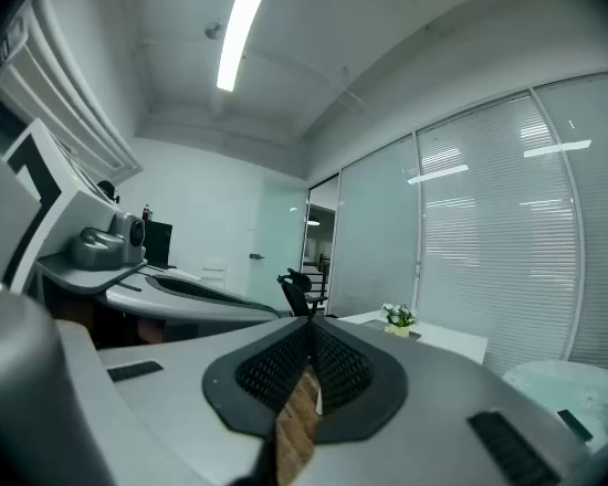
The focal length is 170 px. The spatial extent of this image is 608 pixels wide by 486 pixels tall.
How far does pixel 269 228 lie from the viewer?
8.948 ft

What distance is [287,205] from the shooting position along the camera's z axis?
2855 millimetres

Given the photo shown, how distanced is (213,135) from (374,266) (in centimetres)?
309.8

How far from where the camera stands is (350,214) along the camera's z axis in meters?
1.93

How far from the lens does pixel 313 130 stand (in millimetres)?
2836

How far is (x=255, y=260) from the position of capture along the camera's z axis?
264.6 cm

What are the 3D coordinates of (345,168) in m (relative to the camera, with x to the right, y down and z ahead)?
(0.558, -1.016, 2.106)

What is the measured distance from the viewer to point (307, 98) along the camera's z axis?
2.12 m

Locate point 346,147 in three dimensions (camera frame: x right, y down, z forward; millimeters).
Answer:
(592, -1354, 2113)

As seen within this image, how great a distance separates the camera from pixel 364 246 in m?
1.68

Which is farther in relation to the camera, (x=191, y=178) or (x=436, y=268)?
(x=191, y=178)

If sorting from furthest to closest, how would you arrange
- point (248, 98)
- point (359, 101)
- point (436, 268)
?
1. point (248, 98)
2. point (359, 101)
3. point (436, 268)

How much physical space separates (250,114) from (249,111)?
7.2cm

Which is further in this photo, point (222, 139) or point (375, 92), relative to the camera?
point (222, 139)

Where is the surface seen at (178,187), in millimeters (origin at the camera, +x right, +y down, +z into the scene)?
(-1915, -823, 2152)

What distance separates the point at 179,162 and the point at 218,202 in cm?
91.5

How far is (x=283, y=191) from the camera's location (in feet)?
9.28

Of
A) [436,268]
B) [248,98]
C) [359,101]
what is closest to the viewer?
[436,268]

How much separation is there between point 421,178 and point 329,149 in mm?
1753

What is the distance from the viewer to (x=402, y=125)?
51.86 inches

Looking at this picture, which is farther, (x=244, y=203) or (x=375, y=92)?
(x=244, y=203)

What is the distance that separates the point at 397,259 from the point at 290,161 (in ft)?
8.20

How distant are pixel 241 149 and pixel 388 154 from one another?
2304mm
